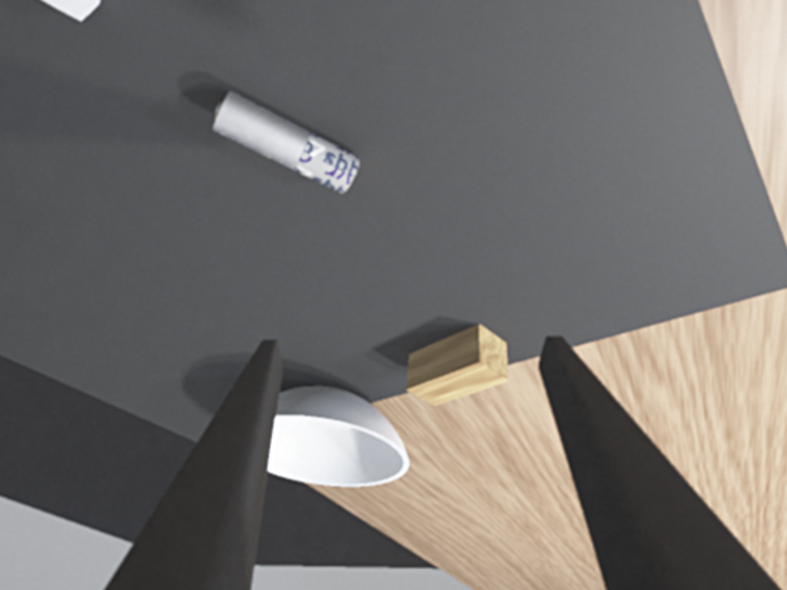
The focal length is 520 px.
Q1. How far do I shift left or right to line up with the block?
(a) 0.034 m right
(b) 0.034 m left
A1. (a) 0.034 m right

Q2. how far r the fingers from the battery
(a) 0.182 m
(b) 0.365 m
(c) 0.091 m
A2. (c) 0.091 m

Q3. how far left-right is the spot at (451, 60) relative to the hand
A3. 0.017 m right.

